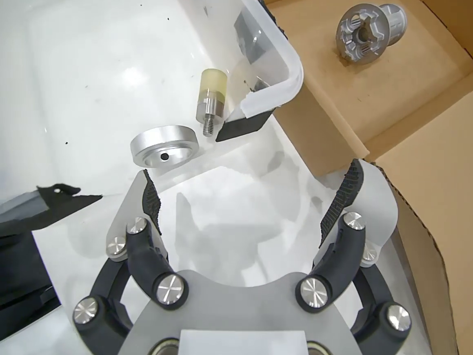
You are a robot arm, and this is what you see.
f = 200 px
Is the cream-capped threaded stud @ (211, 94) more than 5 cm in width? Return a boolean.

False

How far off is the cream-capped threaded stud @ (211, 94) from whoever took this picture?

From the viewpoint of this photo, the cream-capped threaded stud @ (211, 94) is 17.4 cm away.

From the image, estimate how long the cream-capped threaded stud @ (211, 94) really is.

The physical length of the cream-capped threaded stud @ (211, 94) comes to roughly 6.3 cm.

